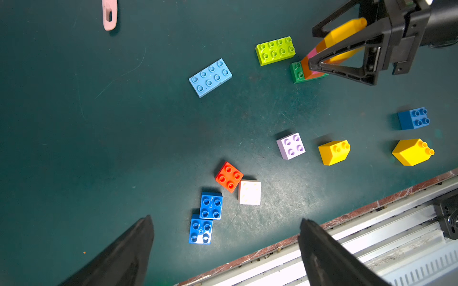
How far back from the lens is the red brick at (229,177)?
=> 23.7 centimeters
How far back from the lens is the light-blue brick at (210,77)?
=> 25.4 centimeters
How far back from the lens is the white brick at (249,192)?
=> 23.8 centimeters
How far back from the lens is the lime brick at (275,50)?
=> 26.1 centimeters
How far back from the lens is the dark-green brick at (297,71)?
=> 26.6 centimeters
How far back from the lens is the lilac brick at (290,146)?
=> 24.9 centimeters
